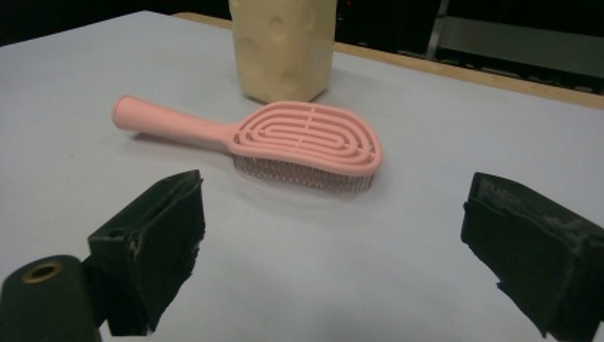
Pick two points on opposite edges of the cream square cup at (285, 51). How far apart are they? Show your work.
Physical size ≈ 9.7 cm
Endpoints: (235, 51), (332, 51)
Size in the image = 332 − 235 = 97 px
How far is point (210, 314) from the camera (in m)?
0.164
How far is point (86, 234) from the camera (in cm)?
20.1
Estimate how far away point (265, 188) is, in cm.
23.6
